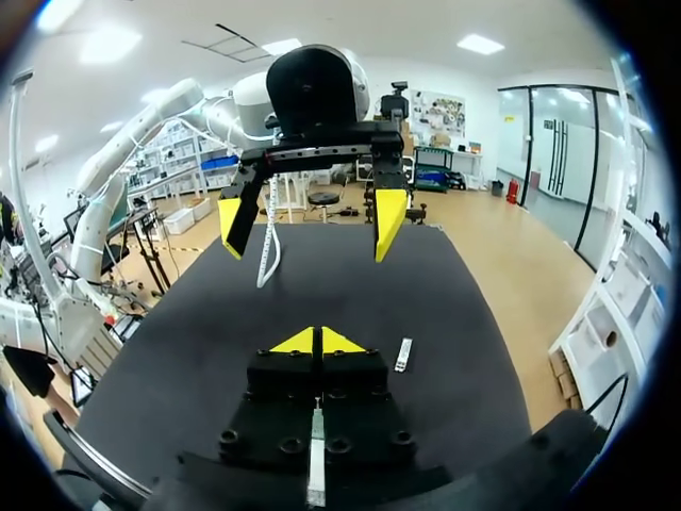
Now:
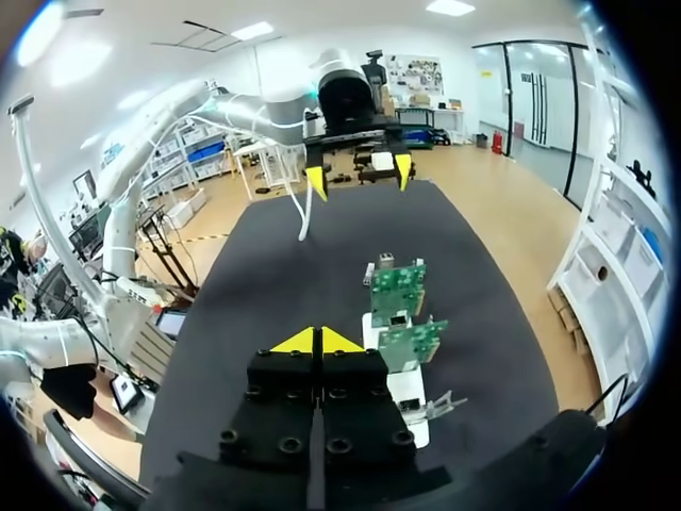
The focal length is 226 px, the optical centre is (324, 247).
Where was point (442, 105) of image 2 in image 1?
[461, 148]
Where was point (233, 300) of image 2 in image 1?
[170, 341]
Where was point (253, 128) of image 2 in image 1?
[228, 137]
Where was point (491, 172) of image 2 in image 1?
[503, 222]
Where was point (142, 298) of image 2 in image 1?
[96, 306]
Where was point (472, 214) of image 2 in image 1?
[480, 266]
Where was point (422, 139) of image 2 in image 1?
[438, 182]
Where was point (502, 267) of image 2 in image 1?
[505, 327]
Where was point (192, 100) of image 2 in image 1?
[181, 100]
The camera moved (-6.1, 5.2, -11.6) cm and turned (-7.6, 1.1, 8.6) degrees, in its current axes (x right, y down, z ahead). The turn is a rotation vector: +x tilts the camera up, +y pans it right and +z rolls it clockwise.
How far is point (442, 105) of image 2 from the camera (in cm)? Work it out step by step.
Match in image 1: (461, 148)
Lens distortion: too large to triangulate
Estimated depth: about 331.0 cm
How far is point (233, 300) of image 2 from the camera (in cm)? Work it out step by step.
Match in image 1: (170, 341)
Lens distortion: too large to triangulate
Estimated depth: about 43.6 cm
